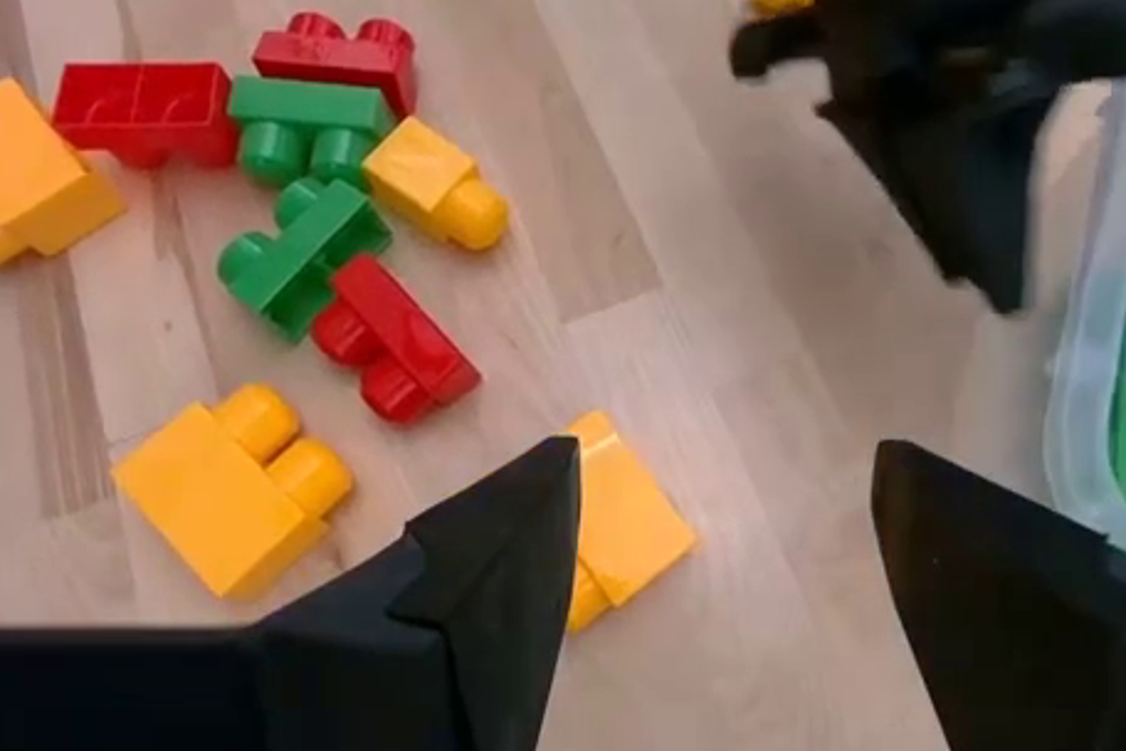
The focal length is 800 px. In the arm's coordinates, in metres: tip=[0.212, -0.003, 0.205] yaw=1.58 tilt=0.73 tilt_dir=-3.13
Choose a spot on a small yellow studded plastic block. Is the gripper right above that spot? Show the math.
Small yellow studded plastic block: at (638, 537)
Where the gripper would land: (687, 574)
Gap right in the image ≈ -0.019 m
Gap up in the image ≈ 0.011 m
Image right, in the arm's axes = (cos(yaw), sin(yaw)) = (cos(1.58), sin(1.58)) = (-0.009, 1.000)
Image up, in the arm's axes = (-sin(yaw), cos(yaw)) = (-1.000, -0.009)
Move = gap right × image right + gap up × image up = -0.019 × (-0.009, 1.000) + 0.011 × (-1.000, -0.009) = (-0.011, -0.019) m
New position = tip + move = (0.212, -0.003) + (-0.011, -0.019) = (0.201, -0.022) m
Distance to move = √((-0.011)² + (-0.019)²) = 0.022 m
Lined up (within 0.02 m)? 0.022 ≥ 0.02, so no
